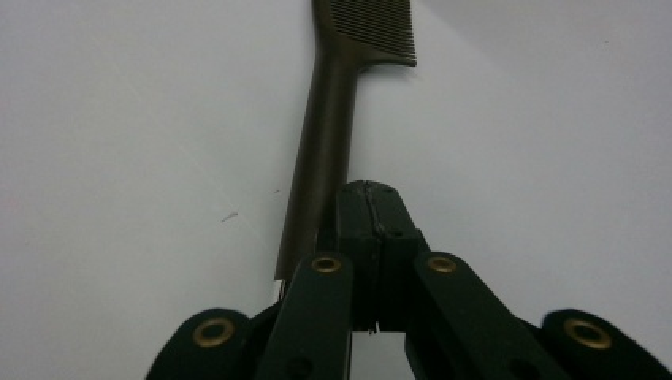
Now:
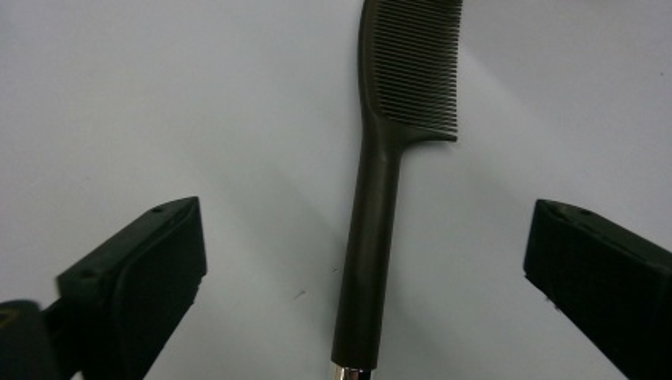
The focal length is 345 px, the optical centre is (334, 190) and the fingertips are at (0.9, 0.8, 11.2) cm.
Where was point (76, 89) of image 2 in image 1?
out of view
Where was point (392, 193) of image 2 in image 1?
[346, 99]
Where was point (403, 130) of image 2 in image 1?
[358, 48]
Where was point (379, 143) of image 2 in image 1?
[333, 54]
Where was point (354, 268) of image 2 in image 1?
[308, 165]
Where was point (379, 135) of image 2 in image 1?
[333, 47]
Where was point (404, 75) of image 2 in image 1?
[361, 5]
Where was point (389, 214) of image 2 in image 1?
[343, 117]
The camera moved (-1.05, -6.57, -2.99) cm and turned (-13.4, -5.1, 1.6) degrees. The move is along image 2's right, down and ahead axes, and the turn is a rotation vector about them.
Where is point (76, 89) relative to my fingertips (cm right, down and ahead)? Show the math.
Match in image 1: out of view, so can't triangulate
Depth ≈ 16.6 cm
Right of the camera = (x − centre x) × depth / focal length = (76 − 334) × 16.6 / 345 = -12.4 cm
Down from the camera = (y − centre y) × depth / focal length = (89 − 190) × 16.6 / 345 = -4.9 cm
From the fingertips = (right, down, depth) − fingertips = (-12.4, -4.9, 16.6) − (0.9, 0.8, 11.2) = (-13.3, -5.7, 5.4) cm
Between the fingers? no
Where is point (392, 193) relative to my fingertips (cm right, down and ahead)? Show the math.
Match in image 1: (346, 99)
Lens distortion: small
With the camera's turn undone = (346, 99) rotated by (13.4, 5.1, -1.6) degrees = (376, 3)
Parallax in y = 3 − 193 = -190 px
Pixels from centre = 3 − 190 = -187 px
Depth = (focal length × move down − pixels from centre × move ahead) / parallax = (345 × (-6.57) − (-187) × (-2.99)) / (-190) = (-2266.65 − 559.13) / (-190) = -2825.78 / (-190) = 14.9 cm
Right of the camera = (x − centre x) × depth / focal length = (392 − 334) × 14.9 / 345 = 2.5 cm
Down from the camera = (y − centre y) × depth / focal length = (193 − 190) × 14.9 / 345 = 0.1 cm
From the fingertips = (right, down, depth) − fingertips = (2.5, 0.1, 14.9) − (0.9, 0.8, 11.2) = (1.6, -0.7, 3.7) cm
Between the fingers? no
